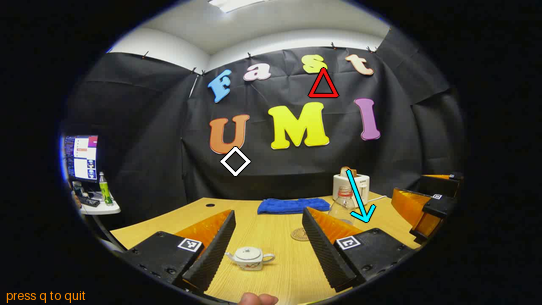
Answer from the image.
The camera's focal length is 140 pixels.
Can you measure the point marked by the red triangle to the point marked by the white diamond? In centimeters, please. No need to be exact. 82 cm.
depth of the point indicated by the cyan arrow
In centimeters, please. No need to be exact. 33 cm.
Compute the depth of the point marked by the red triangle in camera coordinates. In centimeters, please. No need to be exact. 73 cm.
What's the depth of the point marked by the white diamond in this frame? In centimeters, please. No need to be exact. 81 cm.
